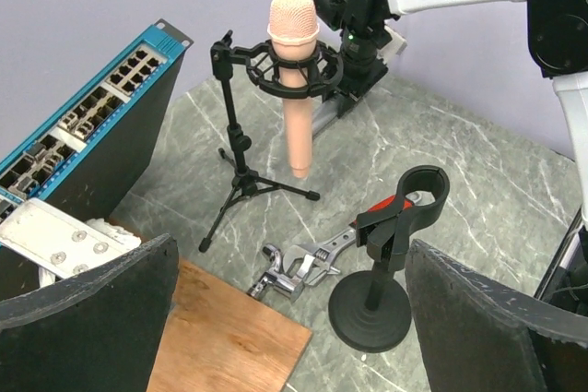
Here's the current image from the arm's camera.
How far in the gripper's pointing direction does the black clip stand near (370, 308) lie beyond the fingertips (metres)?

0.134 metres

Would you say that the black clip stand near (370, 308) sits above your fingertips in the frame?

no

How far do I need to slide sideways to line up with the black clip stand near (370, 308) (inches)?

right by 3.4 inches

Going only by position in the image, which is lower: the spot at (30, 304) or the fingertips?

the spot at (30, 304)

